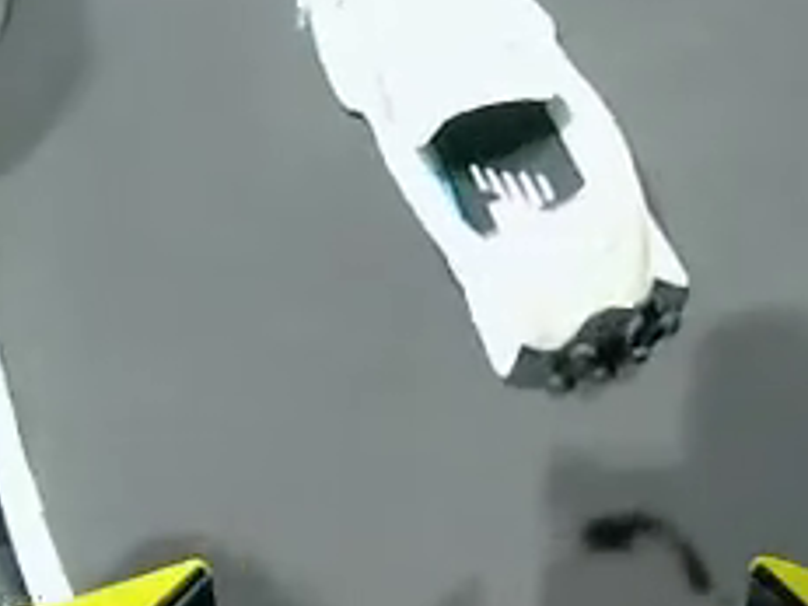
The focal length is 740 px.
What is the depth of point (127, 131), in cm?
43.6
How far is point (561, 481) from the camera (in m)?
0.318
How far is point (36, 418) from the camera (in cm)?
40.4
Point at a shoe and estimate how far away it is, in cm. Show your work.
Pixel: (508, 159)
Endpoints: (398, 184), (583, 77)
Span in the image = sqrt((583 - 398)^2 + (184 - 77)^2) = 214 px
True span: about 8.1 cm
Depth = focal length * true span / span in the image = 740 * 8.1 / 214 = 28.0 cm
